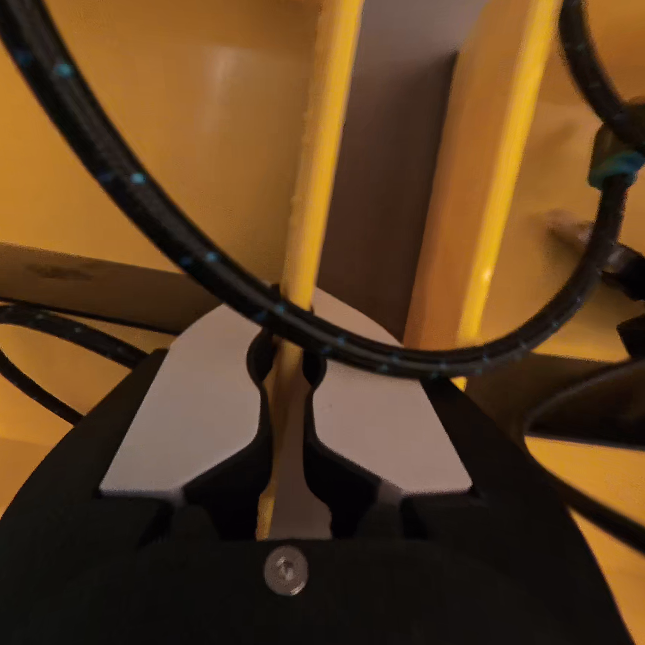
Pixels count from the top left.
The surface at (x=202, y=77) is at a depth of one hundred sixty-five millimetres.
The segment joining the surface at (x=230, y=148) and the surface at (x=632, y=564) has a length of three hundred thirty-three millimetres.
The surface at (x=632, y=564) lies at roughly two hundred forty-six millimetres from the camera.
The surface at (x=70, y=236) lies at a distance from the surface at (x=480, y=452) of about two hundred nine millimetres.
